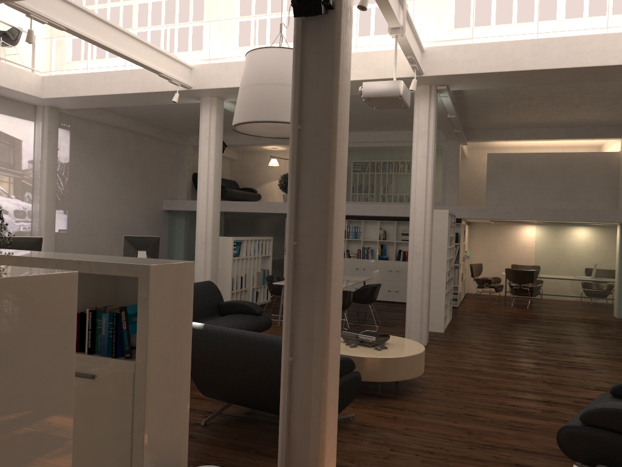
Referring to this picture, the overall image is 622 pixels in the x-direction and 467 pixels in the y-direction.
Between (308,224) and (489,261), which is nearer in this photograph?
(308,224)

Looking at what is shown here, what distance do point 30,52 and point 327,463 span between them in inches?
513

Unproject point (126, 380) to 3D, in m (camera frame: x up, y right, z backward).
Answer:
(-0.97, -1.22, -3.55)

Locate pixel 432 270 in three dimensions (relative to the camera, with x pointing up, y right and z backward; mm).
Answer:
(-815, 2686, -11941)

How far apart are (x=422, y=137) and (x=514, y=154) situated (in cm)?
723

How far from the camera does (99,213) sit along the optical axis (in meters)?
15.8

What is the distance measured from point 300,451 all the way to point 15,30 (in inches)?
464

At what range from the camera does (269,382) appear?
5.22m

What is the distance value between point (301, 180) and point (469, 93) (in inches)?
349

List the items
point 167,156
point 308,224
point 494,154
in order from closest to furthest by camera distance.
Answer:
point 308,224
point 494,154
point 167,156

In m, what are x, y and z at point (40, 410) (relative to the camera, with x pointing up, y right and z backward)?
(-0.89, -1.36, -2.70)

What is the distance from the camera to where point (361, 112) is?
14377 millimetres

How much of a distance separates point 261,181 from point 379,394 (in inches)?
649

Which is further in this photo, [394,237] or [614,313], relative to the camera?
[394,237]

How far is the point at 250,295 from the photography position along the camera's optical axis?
13.8 metres

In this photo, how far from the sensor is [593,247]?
48.0ft

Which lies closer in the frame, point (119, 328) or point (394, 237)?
point (119, 328)

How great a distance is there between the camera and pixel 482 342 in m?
11.0

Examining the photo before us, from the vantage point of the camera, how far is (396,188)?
17099mm

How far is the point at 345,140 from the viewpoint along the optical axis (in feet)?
15.1

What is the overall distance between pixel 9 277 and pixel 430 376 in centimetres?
688

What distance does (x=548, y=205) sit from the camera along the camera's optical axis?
52.4 feet

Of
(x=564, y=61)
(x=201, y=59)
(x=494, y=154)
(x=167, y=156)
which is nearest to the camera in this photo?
(x=564, y=61)
